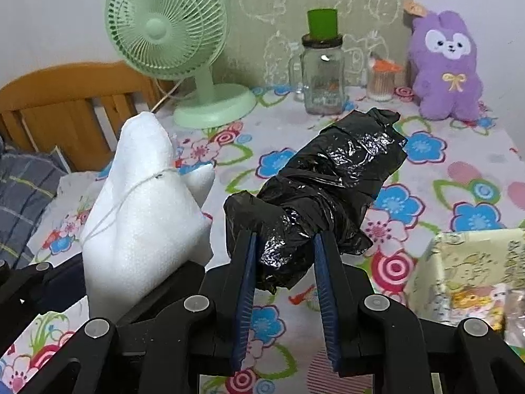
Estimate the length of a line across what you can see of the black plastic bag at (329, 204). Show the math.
Actual size ≈ 6.0 cm
Endpoints: (294, 155), (363, 252)
Apparent size = √((363 − 294)² + (252 − 155)²) = 119 px
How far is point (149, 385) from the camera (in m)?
0.050
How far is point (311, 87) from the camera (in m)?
0.566
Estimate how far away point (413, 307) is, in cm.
24.3
